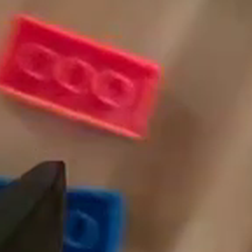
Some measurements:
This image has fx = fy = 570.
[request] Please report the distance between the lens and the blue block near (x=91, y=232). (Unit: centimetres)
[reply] roughly 22.7 cm
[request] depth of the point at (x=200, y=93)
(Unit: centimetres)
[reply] roughly 25.9 cm
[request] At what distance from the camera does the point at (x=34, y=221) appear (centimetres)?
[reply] roughly 8.1 cm
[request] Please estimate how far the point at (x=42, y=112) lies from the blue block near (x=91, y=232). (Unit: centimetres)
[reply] roughly 5.7 cm
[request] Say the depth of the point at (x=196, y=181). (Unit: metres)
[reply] roughly 0.255 m
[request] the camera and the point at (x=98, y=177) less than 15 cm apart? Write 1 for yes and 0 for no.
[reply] 0
